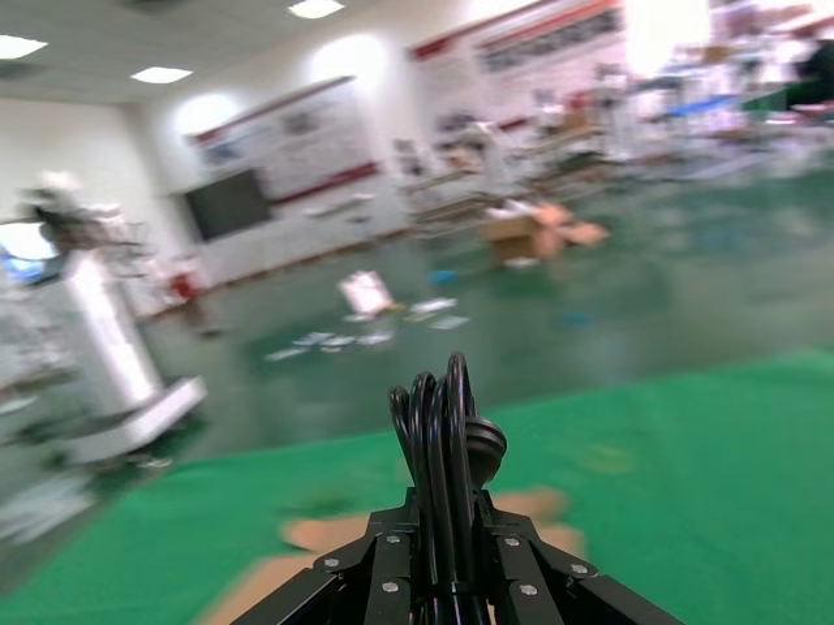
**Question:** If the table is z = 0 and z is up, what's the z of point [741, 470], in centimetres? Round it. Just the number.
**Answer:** 0

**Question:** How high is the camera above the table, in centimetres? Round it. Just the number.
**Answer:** 35

